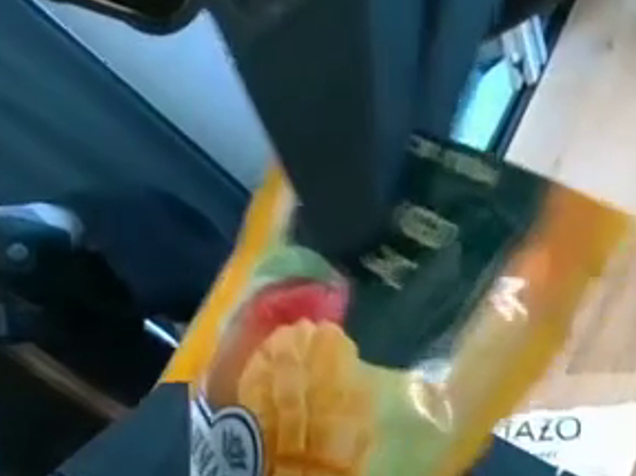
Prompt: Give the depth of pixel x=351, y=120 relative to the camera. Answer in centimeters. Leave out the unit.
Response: 9.3

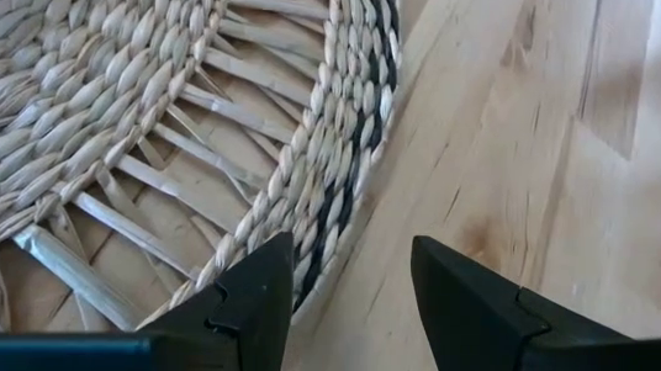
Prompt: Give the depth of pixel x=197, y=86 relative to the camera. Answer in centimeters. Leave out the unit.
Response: 11.8

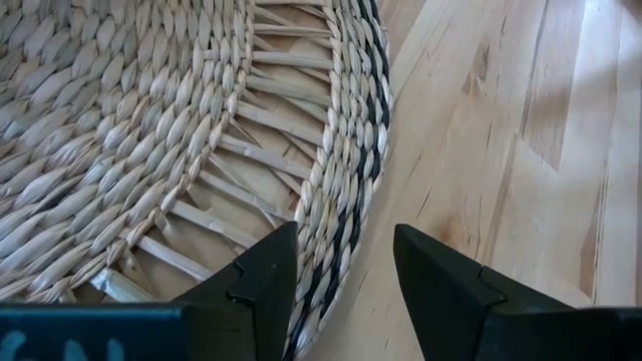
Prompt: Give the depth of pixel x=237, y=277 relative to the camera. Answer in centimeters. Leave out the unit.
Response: 6.7

